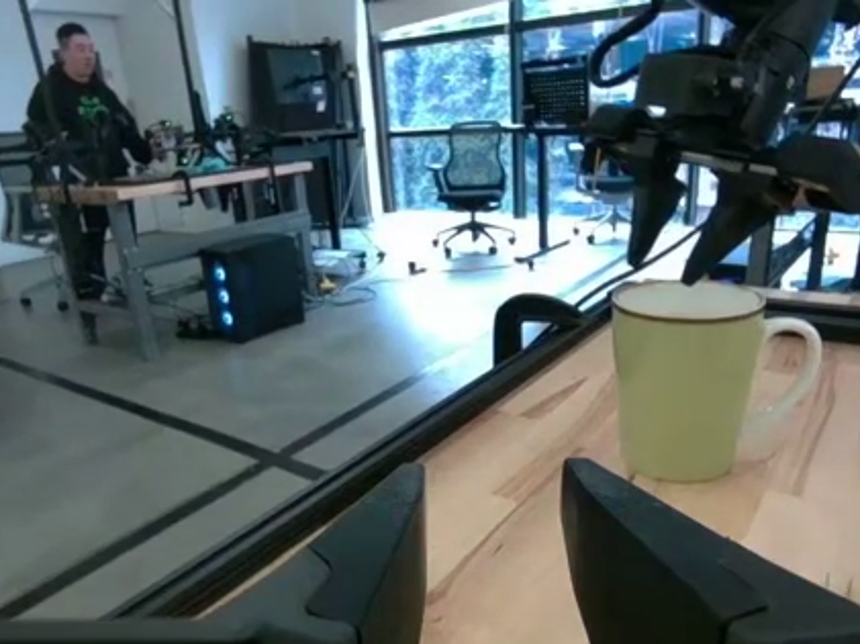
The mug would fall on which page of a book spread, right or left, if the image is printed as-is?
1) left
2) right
2
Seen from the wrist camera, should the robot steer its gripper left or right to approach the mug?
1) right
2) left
1
